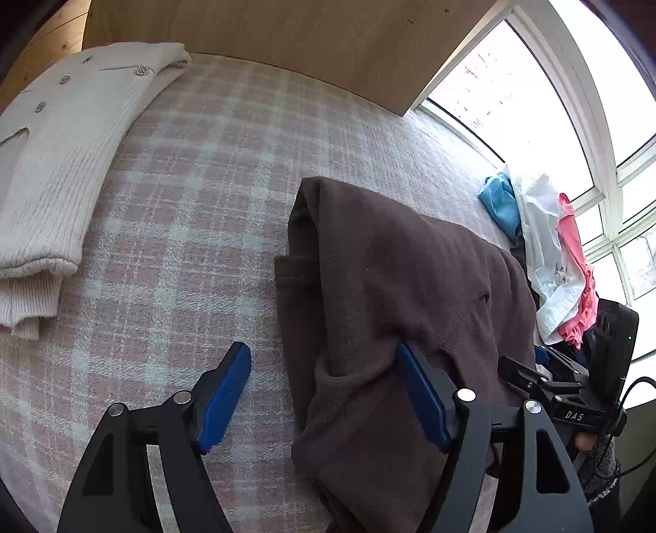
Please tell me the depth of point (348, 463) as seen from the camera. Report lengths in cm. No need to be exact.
9 cm
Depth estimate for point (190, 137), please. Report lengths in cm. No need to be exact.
14 cm
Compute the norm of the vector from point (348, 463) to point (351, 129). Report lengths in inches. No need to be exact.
11 in
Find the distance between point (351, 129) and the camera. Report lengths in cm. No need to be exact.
23 cm
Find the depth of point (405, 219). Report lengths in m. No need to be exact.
0.11 m
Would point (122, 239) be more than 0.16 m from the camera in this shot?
No
